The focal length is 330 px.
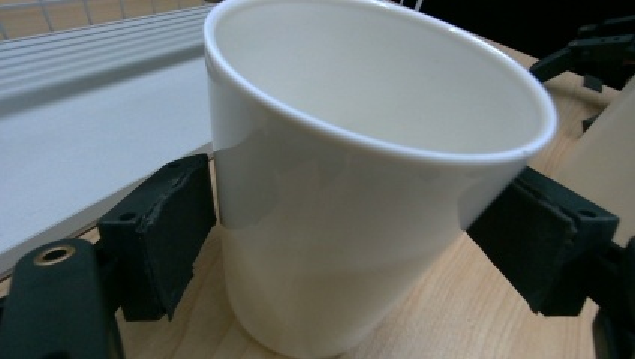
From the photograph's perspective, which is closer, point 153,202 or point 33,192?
point 153,202

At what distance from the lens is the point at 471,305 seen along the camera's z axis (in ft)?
0.486

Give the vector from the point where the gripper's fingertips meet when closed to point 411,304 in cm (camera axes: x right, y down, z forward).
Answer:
(3.1, 4.9, 3.0)

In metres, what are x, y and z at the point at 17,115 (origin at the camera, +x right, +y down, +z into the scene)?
(-0.144, -0.030, 0.155)

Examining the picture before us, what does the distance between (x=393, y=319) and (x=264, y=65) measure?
4.40 inches

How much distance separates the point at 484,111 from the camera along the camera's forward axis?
3.52 inches

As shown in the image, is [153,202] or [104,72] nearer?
[153,202]

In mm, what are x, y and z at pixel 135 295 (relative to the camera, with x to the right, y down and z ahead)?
(-39, 26, 70)

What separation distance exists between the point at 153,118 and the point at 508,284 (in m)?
0.203

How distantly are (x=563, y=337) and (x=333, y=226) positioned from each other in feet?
0.499

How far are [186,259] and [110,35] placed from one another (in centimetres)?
22.1

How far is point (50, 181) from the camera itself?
13.3 centimetres

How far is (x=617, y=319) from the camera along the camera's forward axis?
6.3 centimetres

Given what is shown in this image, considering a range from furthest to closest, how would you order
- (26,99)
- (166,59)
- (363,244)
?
(166,59)
(26,99)
(363,244)

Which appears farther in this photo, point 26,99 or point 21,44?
point 21,44

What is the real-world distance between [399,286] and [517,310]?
0.110 m

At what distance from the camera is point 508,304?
0.501ft

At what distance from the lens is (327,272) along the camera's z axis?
7.0cm

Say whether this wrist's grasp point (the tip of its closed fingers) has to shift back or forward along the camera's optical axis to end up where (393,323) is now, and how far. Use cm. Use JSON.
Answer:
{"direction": "forward", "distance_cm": 2.2}

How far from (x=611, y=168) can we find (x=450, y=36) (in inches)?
6.27

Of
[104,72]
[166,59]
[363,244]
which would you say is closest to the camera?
[363,244]

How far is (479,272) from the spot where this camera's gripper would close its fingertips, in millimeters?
97

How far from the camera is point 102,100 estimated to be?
17.5cm

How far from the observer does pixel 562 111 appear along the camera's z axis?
1.096 feet

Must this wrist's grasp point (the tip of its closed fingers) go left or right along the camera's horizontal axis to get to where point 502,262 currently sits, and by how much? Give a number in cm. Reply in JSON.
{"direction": "right", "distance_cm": 3.8}

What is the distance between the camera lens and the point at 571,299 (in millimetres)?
73

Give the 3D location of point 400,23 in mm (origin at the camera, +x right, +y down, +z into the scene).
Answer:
(26, -48, 100)
